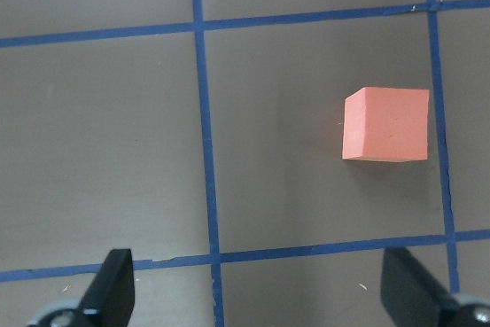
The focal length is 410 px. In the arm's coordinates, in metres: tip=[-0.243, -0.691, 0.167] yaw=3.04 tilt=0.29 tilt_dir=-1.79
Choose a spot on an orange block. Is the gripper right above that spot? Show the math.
Orange block: pixel (385, 120)
Going straight down, the gripper lands at: (236, 216)
Error right in the picture ≈ 0.135 m
Error up in the picture ≈ 0.089 m
Picture right, in the arm's axes = (cos(yaw), sin(yaw)) = (cos(3.04), sin(3.04)) = (-0.995, 0.101)
Picture up, in the arm's axes = (-sin(yaw), cos(yaw)) = (-0.101, -0.995)
Move = error right × picture right + error up × picture up = 0.135 × (-0.995, 0.101) + 0.089 × (-0.101, -0.995) = (-0.143, -0.075) m
New position = tip + move = (-0.243, -0.691) + (-0.143, -0.075) = (-0.386, -0.766) m
Distance to move = √((-0.143)² + (-0.075)²) = 0.161 m
Lined up (within 0.02 m)? 0.161 ≥ 0.02, so no
